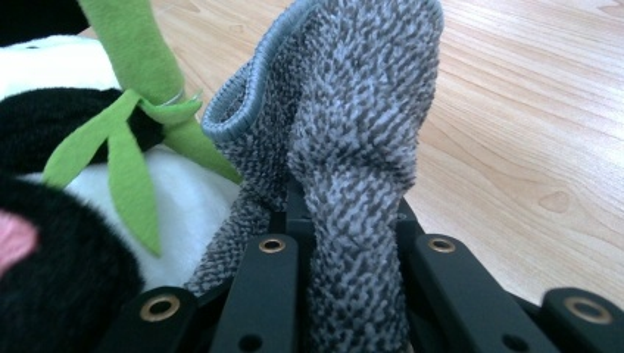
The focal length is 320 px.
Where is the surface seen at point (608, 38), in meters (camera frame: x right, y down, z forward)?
(0.202, -0.093, 0.216)

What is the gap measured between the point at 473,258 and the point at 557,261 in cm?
11.9

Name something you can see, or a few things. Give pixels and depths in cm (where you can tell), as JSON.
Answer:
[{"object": "grey knitted cloth", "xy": [346, 138], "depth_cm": 7.3}, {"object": "green felt bamboo sprig", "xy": [124, 125]}]

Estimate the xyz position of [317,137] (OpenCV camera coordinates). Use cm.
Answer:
(0.1, -0.9, 7.6)

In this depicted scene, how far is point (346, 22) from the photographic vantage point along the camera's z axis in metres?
0.078

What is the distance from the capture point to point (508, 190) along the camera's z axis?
6.90 inches

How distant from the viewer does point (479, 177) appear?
183 millimetres

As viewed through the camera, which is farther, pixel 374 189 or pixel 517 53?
pixel 517 53

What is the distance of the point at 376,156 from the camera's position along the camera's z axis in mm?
73

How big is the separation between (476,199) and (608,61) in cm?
13.7

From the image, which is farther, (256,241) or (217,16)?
(217,16)

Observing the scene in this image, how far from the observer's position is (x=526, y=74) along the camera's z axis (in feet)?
0.705

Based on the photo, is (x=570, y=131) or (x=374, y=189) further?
(x=570, y=131)

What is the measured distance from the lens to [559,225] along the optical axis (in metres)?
0.160

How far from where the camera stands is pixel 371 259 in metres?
0.068

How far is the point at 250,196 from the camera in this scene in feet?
0.387

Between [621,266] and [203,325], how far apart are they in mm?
182

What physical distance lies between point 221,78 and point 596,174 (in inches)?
10.81
